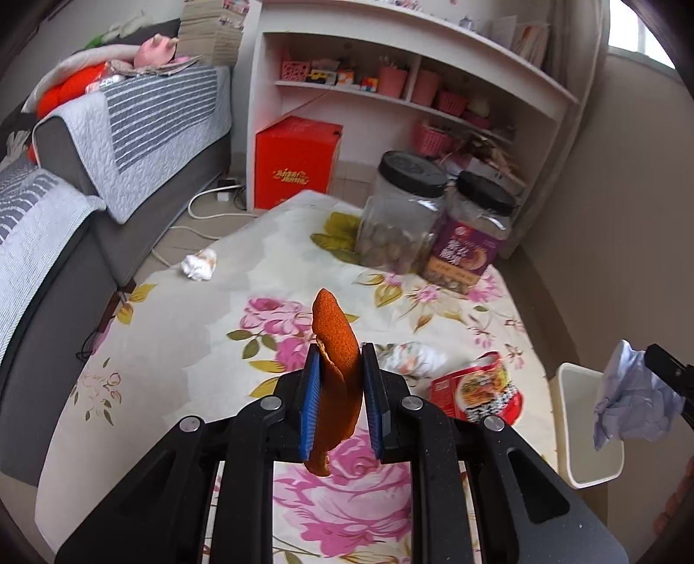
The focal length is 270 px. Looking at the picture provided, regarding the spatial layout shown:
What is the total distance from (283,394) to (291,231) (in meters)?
0.37

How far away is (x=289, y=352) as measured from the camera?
280 mm

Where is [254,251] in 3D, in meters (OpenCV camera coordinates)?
(-0.133, -0.053, 0.391)

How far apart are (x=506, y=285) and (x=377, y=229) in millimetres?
771

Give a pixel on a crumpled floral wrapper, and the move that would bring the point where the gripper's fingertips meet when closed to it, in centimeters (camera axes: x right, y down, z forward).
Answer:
(412, 358), offset (7.6, 4.2, 14.1)

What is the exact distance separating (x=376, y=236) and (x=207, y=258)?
237 millimetres

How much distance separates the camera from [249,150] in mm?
733

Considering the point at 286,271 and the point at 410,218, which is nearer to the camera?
the point at 410,218

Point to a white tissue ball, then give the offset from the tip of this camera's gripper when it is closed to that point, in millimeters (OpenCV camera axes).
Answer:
(199, 264), offset (-193, -65, 195)

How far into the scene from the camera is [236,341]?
276mm

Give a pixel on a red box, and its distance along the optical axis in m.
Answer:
[295, 160], 0.778 m

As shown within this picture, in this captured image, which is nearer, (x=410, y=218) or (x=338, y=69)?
(x=410, y=218)

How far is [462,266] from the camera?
1.177 ft

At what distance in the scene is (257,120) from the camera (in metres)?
0.68

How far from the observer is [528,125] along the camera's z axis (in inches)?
27.53

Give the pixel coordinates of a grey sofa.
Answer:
(83, 175)

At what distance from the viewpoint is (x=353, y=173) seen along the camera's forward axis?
1176 mm

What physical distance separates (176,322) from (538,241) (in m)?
1.14

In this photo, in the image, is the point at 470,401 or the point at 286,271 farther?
the point at 286,271

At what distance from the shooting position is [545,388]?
29.1 centimetres

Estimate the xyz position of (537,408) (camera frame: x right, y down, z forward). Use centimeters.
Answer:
(27.0, 16.8, 26.7)

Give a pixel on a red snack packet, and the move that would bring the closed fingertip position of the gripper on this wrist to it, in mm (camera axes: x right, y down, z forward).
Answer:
[477,390], offset (134, 67, 93)

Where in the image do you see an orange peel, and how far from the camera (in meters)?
[336, 347], 0.110 meters
